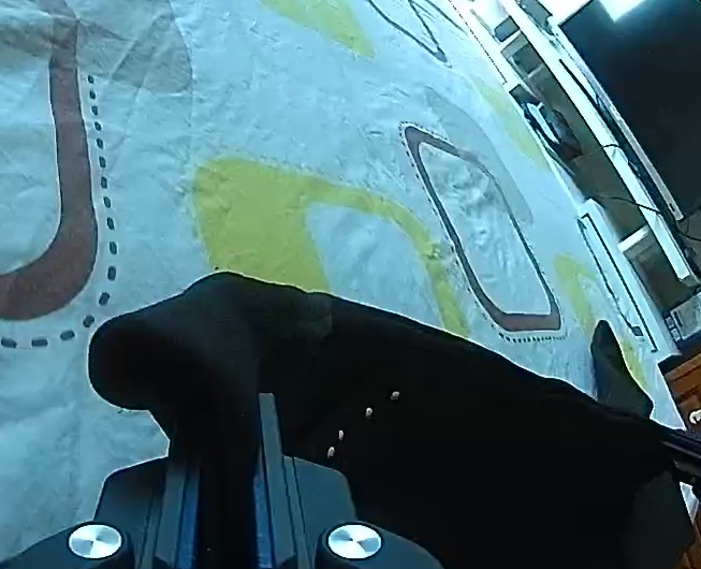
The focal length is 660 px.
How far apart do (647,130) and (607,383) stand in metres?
1.56

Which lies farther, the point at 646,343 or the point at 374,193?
the point at 646,343

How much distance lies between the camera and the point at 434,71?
0.85m

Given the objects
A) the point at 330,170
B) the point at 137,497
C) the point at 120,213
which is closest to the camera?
the point at 137,497

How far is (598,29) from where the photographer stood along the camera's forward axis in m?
2.11

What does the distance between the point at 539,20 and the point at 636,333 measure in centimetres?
167.7

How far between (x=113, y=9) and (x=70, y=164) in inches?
5.55

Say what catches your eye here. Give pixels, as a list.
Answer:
- black knit pants (443, 425)

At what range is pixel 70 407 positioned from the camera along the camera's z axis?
0.658 feet

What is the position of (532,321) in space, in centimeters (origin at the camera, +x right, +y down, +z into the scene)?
(17.4, 3.5, 60.8)

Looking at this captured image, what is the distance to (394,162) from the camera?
548 mm

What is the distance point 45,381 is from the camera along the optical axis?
0.652ft

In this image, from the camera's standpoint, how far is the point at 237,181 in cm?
34.8

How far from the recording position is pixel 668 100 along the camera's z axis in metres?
1.92

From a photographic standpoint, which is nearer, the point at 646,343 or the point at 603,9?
the point at 646,343

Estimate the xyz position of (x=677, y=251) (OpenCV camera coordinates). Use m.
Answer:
(0.985, -0.083, 1.798)

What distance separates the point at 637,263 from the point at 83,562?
205.0 centimetres

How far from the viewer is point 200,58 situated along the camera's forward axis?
15.35 inches
